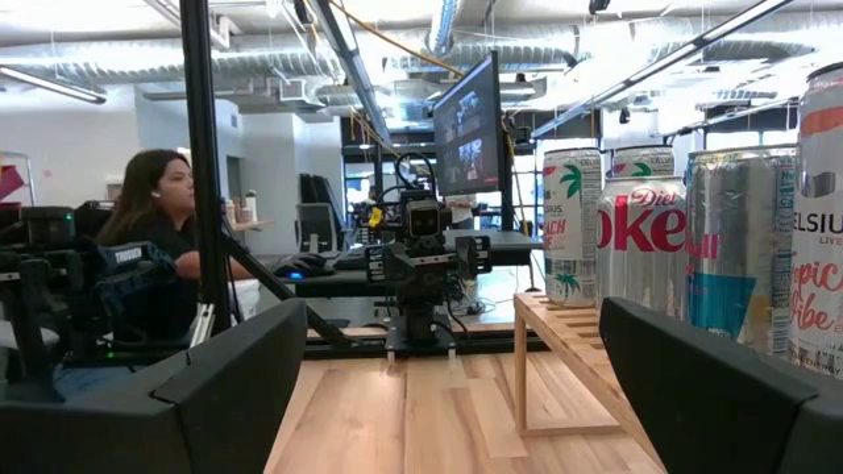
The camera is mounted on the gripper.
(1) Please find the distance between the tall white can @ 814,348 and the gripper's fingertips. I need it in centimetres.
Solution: 16.1cm.
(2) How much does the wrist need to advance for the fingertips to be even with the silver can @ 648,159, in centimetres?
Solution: 31.7cm.
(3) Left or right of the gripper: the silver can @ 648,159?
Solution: Right.
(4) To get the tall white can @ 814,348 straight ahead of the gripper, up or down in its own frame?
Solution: Down.
